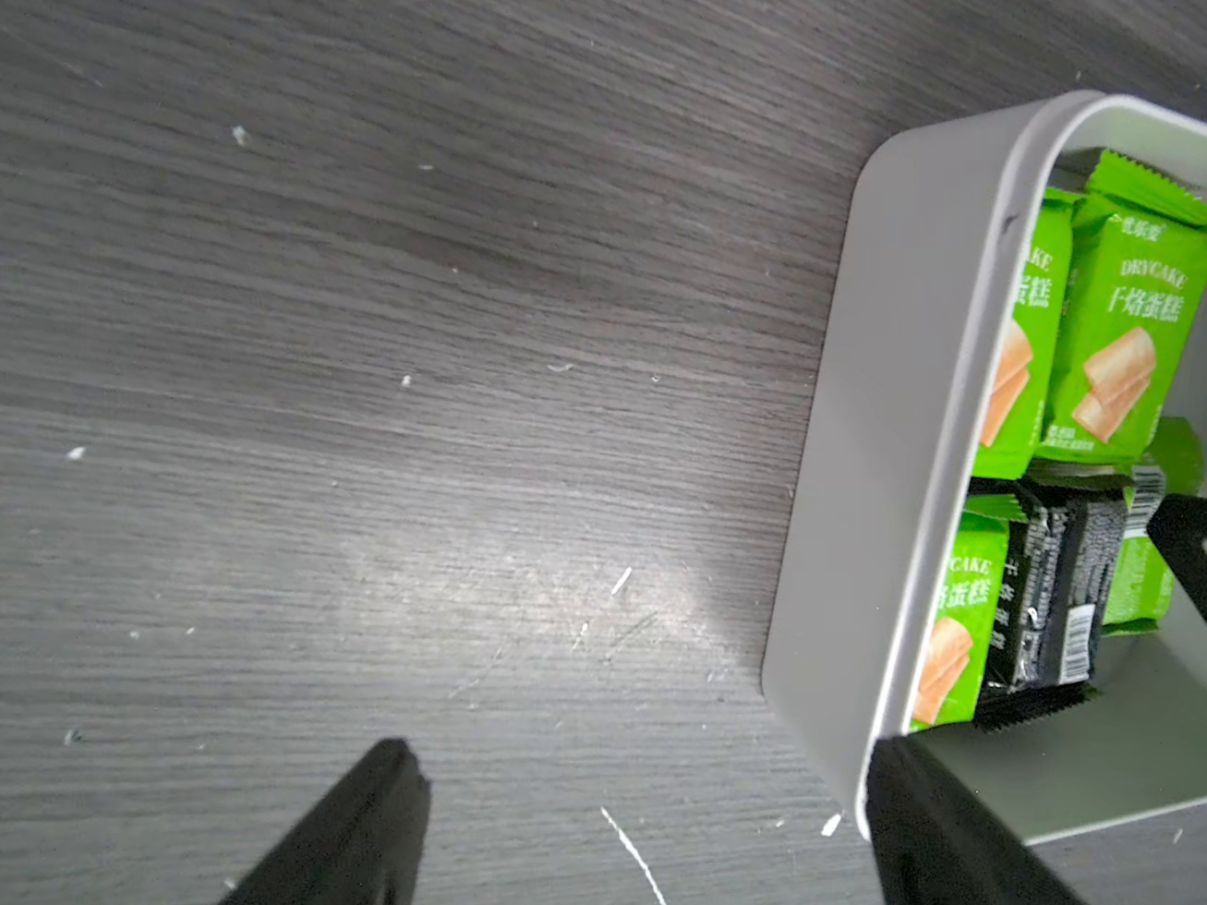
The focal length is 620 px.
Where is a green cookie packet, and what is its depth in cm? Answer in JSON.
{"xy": [959, 636], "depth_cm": 18.0}
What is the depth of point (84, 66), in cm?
12.0
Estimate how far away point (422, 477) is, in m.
0.158
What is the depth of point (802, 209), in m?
0.174
